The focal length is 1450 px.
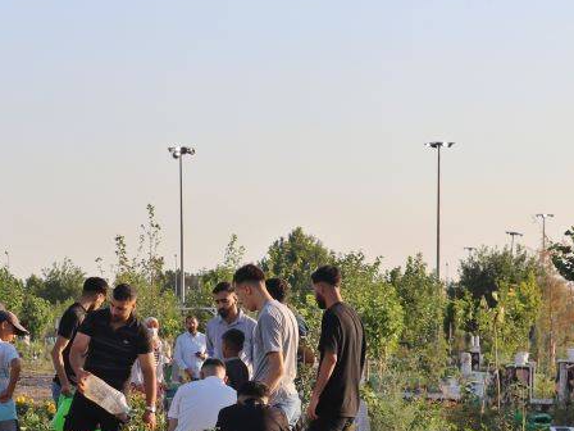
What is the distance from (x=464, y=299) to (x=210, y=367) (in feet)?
89.7

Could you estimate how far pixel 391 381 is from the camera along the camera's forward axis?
15982 millimetres

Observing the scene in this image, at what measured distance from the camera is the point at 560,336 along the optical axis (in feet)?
109

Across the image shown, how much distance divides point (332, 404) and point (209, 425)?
898 mm

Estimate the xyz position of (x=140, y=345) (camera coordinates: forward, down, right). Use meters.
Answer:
(10.92, 0.98, -1.11)

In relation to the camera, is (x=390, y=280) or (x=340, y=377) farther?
(x=390, y=280)

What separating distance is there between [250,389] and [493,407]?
17.1ft

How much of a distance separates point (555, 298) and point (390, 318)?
9.54m

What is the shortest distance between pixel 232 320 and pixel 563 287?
90.9 feet

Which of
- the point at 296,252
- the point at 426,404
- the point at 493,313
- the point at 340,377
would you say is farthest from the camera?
the point at 296,252

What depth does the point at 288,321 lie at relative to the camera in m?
9.92

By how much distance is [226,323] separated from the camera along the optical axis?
1199 cm

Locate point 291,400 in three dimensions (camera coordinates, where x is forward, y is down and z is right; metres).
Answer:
(10.13, 1.29, 0.03)

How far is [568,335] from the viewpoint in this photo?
34053 mm

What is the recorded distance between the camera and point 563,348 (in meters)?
31.2

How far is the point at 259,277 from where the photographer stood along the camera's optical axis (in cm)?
975

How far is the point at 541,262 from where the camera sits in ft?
122

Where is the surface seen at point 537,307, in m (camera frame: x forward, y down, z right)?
(32.41, 2.02, 5.48)

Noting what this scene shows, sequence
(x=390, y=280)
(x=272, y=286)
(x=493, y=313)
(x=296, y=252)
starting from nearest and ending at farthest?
(x=272, y=286)
(x=493, y=313)
(x=390, y=280)
(x=296, y=252)

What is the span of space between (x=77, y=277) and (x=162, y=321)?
109ft

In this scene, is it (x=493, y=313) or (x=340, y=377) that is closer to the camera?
(x=340, y=377)

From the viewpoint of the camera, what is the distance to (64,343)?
1241 centimetres
